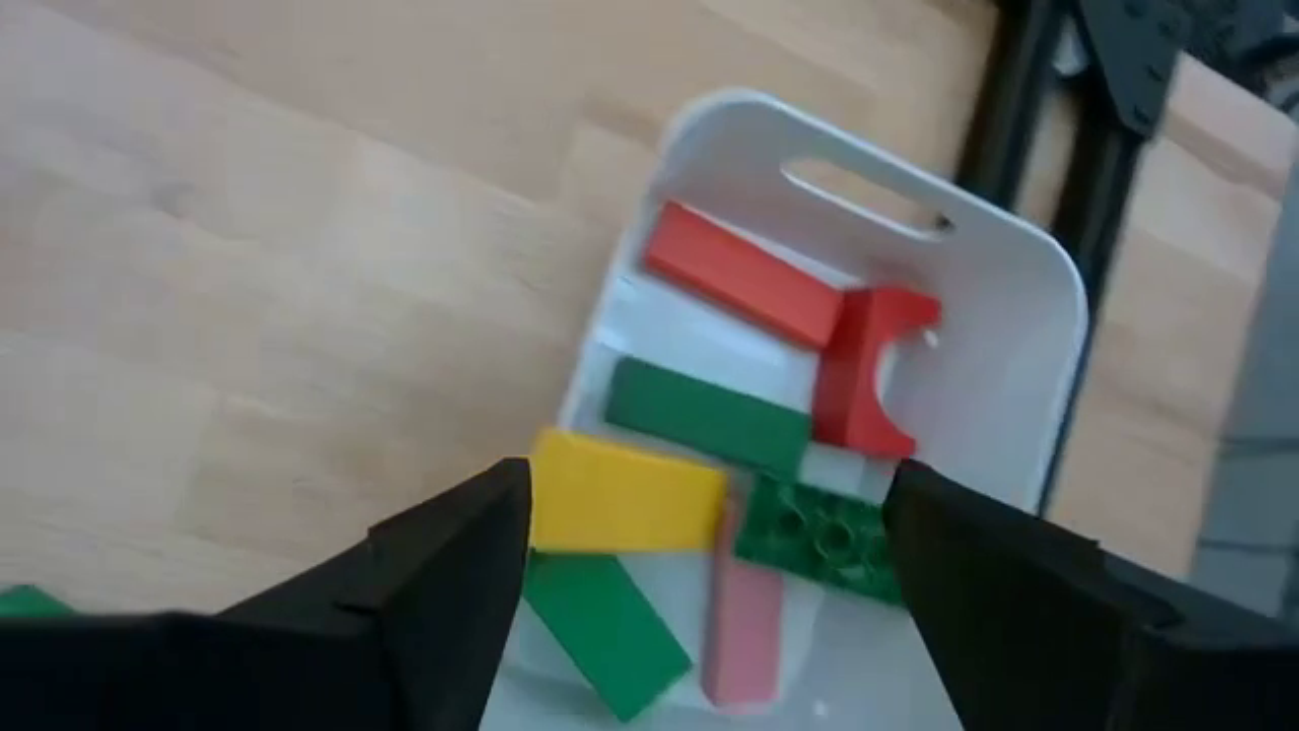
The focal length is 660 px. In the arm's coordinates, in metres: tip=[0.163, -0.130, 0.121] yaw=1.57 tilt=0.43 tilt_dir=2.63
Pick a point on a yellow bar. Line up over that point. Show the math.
Yellow bar: pixel (624, 500)
Going straight down, the gripper lands at: (605, 422)
Error right in the picture ≈ 0.001 m
Error up in the picture ≈ -0.021 m
Picture right, in the arm's axes = (cos(yaw), sin(yaw)) = (cos(1.57), sin(1.57)) = (0.001, 1.000)
Picture up, in the arm's axes = (-sin(yaw), cos(yaw)) = (-1.000, 0.001)
Move = error right * picture right + error up * picture up = 0.001 * (0.001, 1.000) + (-0.021) * (-1.000, 0.001) = (0.021, 0.001) m
Goal = tip + move = (0.163, -0.130) + (0.021, 0.001) = (0.184, -0.129) m
Length of the move = sqrt(0.021^2 + 0.001^2) = 0.021 m
Lined up before moving (within 0.02 m)? 0.021 >= 0.02, so no
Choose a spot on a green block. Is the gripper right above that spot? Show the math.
Green block: pixel (593, 608)
Going straight down, the gripper lands at: (605, 422)
Error right in the picture ≈ -0.007 m
Error up in the picture ≈ -0.057 m
Picture right, in the arm's axes = (cos(yaw), sin(yaw)) = (cos(1.57), sin(1.57)) = (0.001, 1.000)
Picture up, in the arm's axes = (-sin(yaw), cos(yaw)) = (-1.000, 0.001)
Move = error right * picture right + error up * picture up = -0.007 * (0.001, 1.000) + (-0.057) * (-1.000, 0.001) = (0.057, -0.007) m
Goal = tip + move = (0.163, -0.130) + (0.057, -0.007) = (0.220, -0.137) m
Length of the move = sqrt(0.057^2 + (-0.007)^2) = 0.057 m
Lined up (within 0.02 m)? 0.057 >= 0.02, so no
